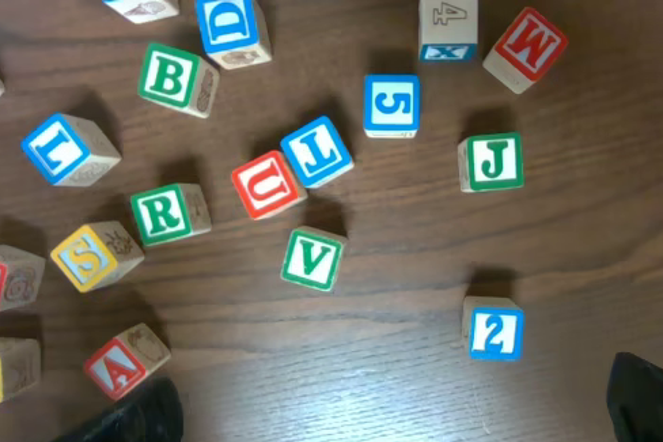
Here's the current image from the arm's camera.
Query: Can you tell which is nearer the fingertips, the blue block at (313,147) or the yellow block at (83,259)?
Result: The blue block
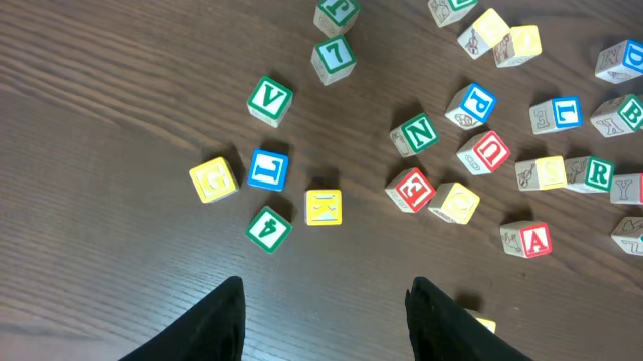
Query: Can you tell which is nearer the fingertips, the blue-faced cube at (469,110) or the yellow cube at (213,178)?
Result: The yellow cube
